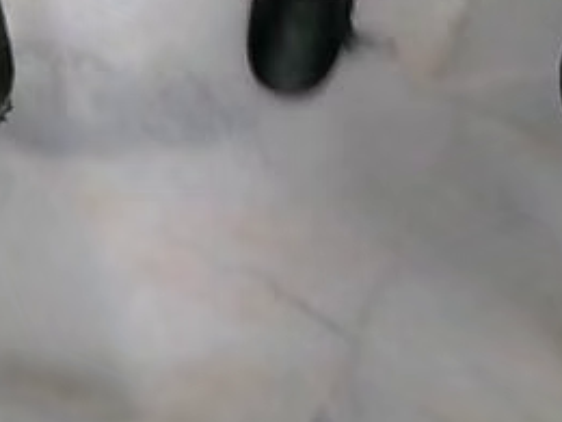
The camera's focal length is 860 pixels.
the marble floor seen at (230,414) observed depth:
60.0cm
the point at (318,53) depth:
57.4cm
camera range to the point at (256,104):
59.0cm
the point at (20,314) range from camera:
58.9cm
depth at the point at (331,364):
60.3cm
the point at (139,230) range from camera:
59.0cm
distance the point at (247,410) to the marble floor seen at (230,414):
1.2cm
